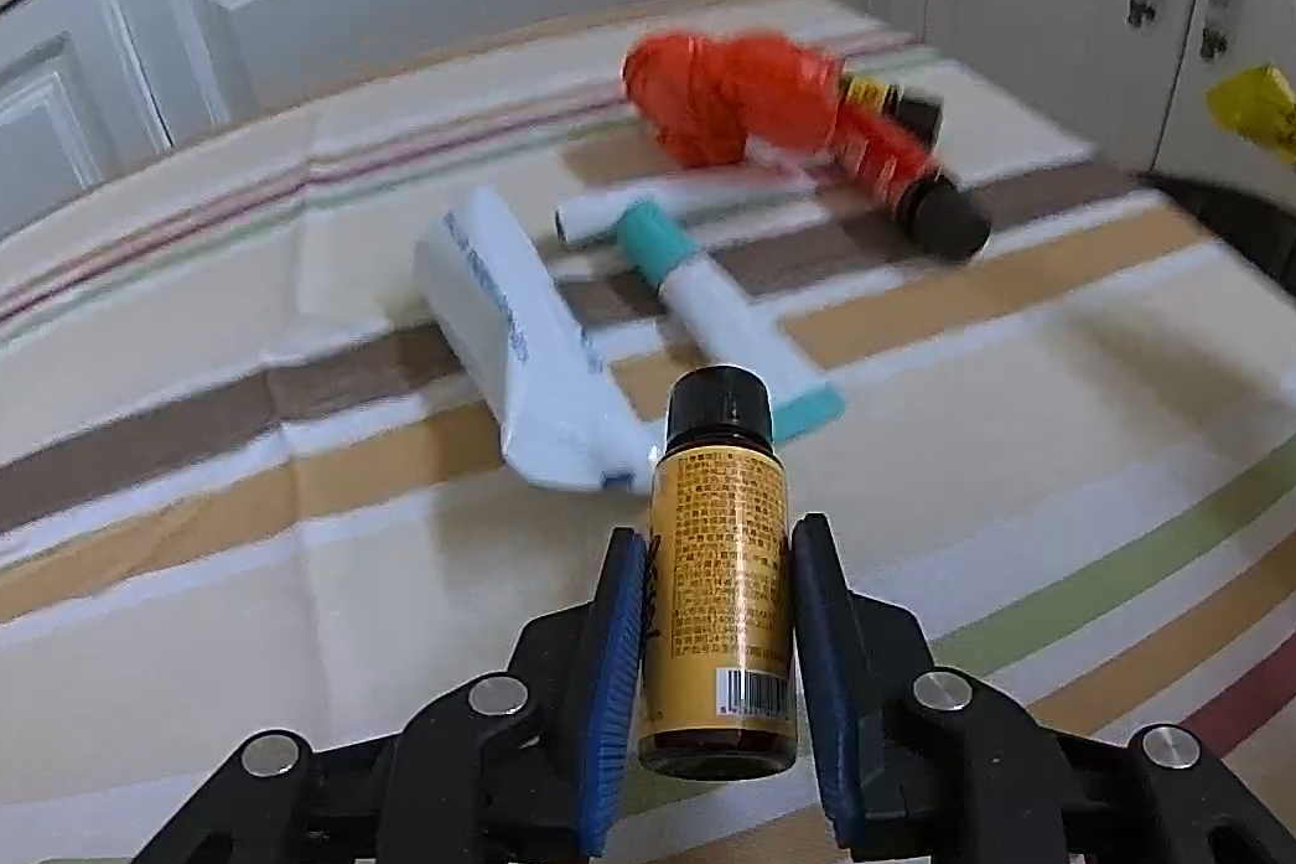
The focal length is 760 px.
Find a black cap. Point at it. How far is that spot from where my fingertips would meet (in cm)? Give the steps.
Where the fingertips would meet: pixel (715, 559), depth ≈ 13.1 cm
Black cap: pixel (716, 398), depth ≈ 13.2 cm
Forward = object depth - fingertip depth = 13.2 - 13.1 = 0.1 cm
Right of the fingertips ≈ 0.0 cm
Down from the fingertips ≈ -2.8 cm
Distance = sqrt(forward^2 + right^2 + down^2) = sqrt(0.1^2 + 0.0^2 + (-2.8)^2) = 2.8 cm
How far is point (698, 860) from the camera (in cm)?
11.0
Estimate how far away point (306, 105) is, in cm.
35.0
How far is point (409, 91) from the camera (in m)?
0.346
